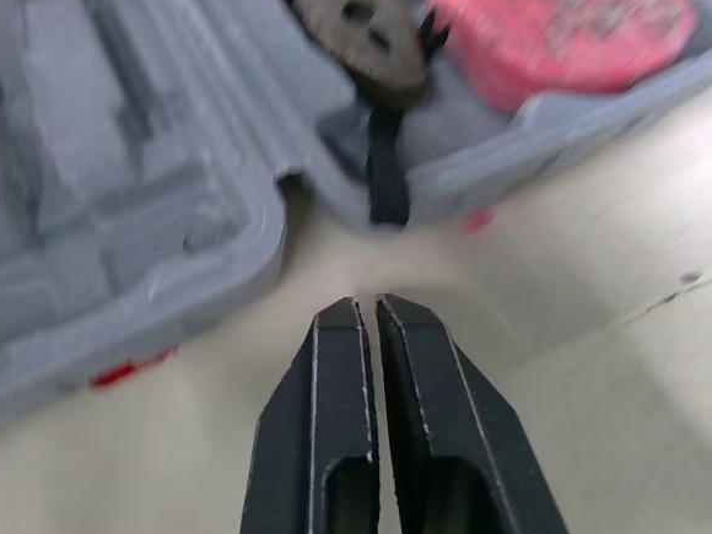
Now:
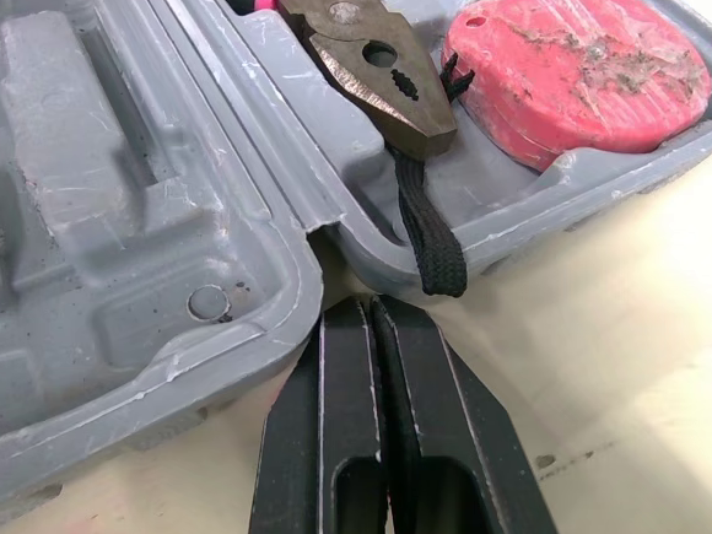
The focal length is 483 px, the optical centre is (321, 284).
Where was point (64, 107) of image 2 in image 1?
[75, 73]
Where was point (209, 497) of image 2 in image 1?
[197, 405]
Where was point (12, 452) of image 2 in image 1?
[28, 350]
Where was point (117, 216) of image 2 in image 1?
[116, 167]
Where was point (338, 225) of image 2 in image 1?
[303, 170]
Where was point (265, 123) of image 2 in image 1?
[246, 80]
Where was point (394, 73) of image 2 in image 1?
[370, 28]
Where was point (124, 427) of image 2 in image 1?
[113, 334]
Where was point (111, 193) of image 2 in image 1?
[112, 147]
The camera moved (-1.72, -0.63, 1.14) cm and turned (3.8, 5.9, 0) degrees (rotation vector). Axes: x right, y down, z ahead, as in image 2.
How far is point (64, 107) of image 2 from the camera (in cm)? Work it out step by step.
In image 1: (75, 73)
Lens distortion: small
With the camera's turn undone = (75, 73) rotated by (-3.8, -5.9, 0) degrees = (17, 99)
Parallax in x = 17 - 64 = -47 px
Pixels from centre = 17 - 321 = -304 px
Depth = (focal length * move right - pixels from centre * move ahead) / parallax = (483 * (-1.72) - (-304) * 1.14) / (-47) = (-830.76 - (-346.56)) / (-47) = -484.2 / (-47) = 10.3 cm
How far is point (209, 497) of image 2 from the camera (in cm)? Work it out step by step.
In image 1: (197, 405)
Lens distortion: small
With the camera's turn undone = (197, 405) rotated by (-3.8, -5.9, 0) degrees = (139, 444)
Parallax in x = 139 - 209 = -70 px
Pixels from centre = 139 - 321 = -182 px
Depth = (focal length * move right - pixels from centre * move ahead) / parallax = (483 * (-1.72) - (-182) * 1.14) / (-70) = (-830.76 - (-207.48)) / (-70) = -623.28 / (-70) = 8.9 cm
